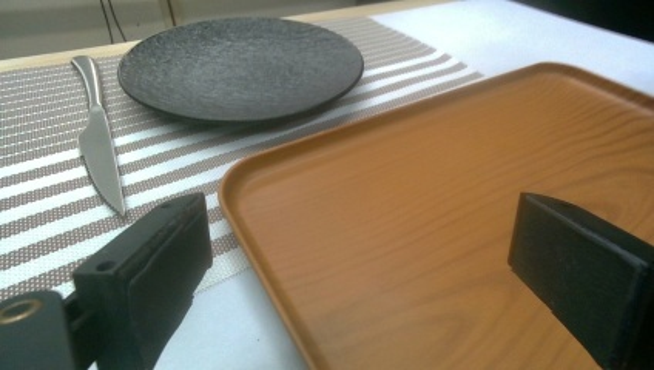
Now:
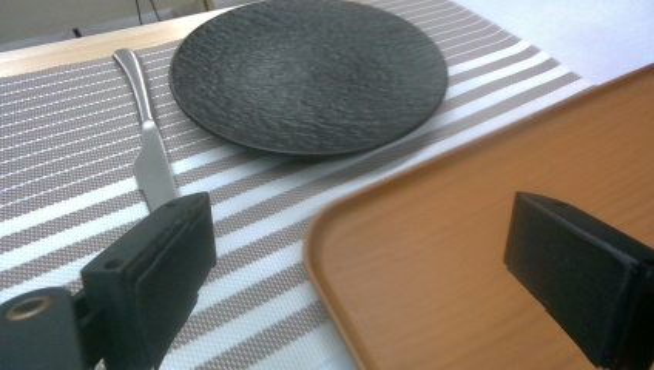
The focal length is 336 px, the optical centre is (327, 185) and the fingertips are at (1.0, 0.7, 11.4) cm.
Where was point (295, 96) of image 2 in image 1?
[232, 88]
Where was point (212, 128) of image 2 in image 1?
[151, 104]
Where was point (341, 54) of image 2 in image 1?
[277, 58]
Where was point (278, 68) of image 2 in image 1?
[220, 69]
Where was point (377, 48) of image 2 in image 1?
[308, 53]
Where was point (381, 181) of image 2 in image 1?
[298, 142]
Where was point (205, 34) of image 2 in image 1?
[157, 43]
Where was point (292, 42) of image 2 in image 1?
[235, 50]
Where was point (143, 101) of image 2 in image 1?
[93, 92]
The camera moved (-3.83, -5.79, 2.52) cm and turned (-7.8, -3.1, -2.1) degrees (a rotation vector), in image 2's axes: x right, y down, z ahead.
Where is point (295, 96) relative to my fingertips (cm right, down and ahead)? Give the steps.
Match in image 1: (232, 88)
Lens distortion: small
With the camera's turn undone = (232, 88) rotated by (7.8, 3.1, 2.1) degrees = (252, 35)
Parallax in y = 35 − 96 = -61 px
Pixels from centre = 35 − 185 = -150 px
Depth = (focal length × move down − pixels from centre × move ahead) ÷ parallax = (336 × (-5.79) − (-150) × 2.52) ÷ (-61) = (-1945.44 − (-378)) ÷ (-61) = -1567.44 ÷ (-61) = 25.7 cm
Right of the camera = (x − centre x) × depth ÷ focal length = (295 − 327) × 25.7 ÷ 336 = -2.4 cm
Down from the camera = (y − centre y) × depth ÷ focal length = (96 − 185) × 25.7 ÷ 336 = -6.8 cm
From the fingertips = (right, down, depth) − fingertips = (-2.4, -6.8, 25.7) − (1.0, 0.7, 11.4) = (-3.4, -7.5, 14.3) cm
Between the fingers? no
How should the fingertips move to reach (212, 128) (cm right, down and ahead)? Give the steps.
Match in image 1: (151, 104)
Lens distortion: small
With the camera's turn undone = (151, 104) rotated by (7.8, 3.1, 2.1) degrees = (170, 50)
Parallax in y = 50 − 128 = -78 px
Pixels from centre = 50 − 185 = -135 px
Depth = (focal length × move down − pixels from centre × move ahead) ÷ parallax = (336 × (-5.79) − (-135) × 2.52) ÷ (-78) = (-1945.44 − (-340.2)) ÷ (-78) = -1605.24 ÷ (-78) = 20.6 cm
Right of the camera = (x − centre x) × depth ÷ focal length = (212 − 327) × 20.6 ÷ 336 = -7.1 cm
Down from the camera = (y − centre y) × depth ÷ focal length = (128 − 185) × 20.6 ÷ 336 = -3.5 cm
From the fingertips = (right, down, depth) − fingertips = (-7.1, -3.5, 20.6) − (1.0, 0.7, 11.4) = (-8.1, -4.2, 9.2) cm
Between the fingers? no
